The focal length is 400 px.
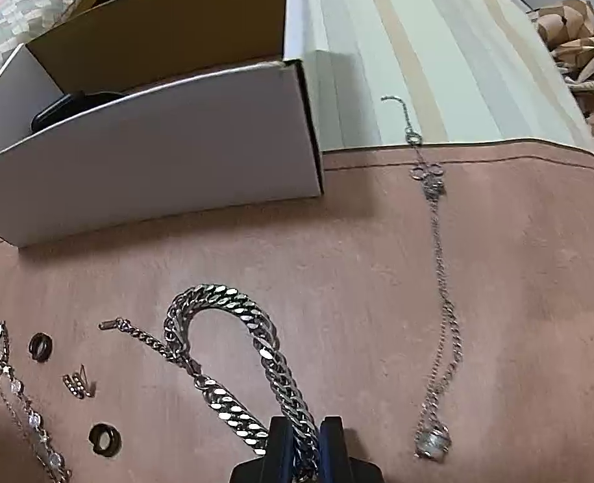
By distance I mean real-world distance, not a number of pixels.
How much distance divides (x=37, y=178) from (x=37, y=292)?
0.07 metres

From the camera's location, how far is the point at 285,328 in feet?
0.47

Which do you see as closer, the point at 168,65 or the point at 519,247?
the point at 519,247

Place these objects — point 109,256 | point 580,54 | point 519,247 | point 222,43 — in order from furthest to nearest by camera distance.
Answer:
point 580,54 → point 222,43 → point 109,256 → point 519,247

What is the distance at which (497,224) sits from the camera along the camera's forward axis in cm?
15.2

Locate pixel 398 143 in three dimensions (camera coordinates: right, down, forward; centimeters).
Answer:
(4.6, -4.8, 18.1)

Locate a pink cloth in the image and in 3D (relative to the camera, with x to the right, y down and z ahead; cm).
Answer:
(535, 308), at (9.1, 2.2, 13.2)

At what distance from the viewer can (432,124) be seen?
0.18m

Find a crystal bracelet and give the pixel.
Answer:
(26, 406)

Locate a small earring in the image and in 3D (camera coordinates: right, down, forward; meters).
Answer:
(78, 384), at (-0.096, 0.057, 0.147)

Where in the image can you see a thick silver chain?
[237, 308]

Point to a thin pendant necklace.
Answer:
(438, 276)

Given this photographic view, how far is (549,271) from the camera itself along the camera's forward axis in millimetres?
138

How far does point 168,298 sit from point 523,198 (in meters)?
0.16

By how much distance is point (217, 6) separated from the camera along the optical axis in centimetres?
19.8

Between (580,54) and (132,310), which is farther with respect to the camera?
(580,54)

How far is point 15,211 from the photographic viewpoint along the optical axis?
16.3 cm

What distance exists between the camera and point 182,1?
19.3 centimetres

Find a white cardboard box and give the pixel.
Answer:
(152, 159)

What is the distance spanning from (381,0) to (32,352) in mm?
312

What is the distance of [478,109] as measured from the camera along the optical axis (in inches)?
7.32

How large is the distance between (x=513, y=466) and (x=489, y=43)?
9.45 inches

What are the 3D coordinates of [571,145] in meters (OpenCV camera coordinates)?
(0.140, -0.059, 0.169)
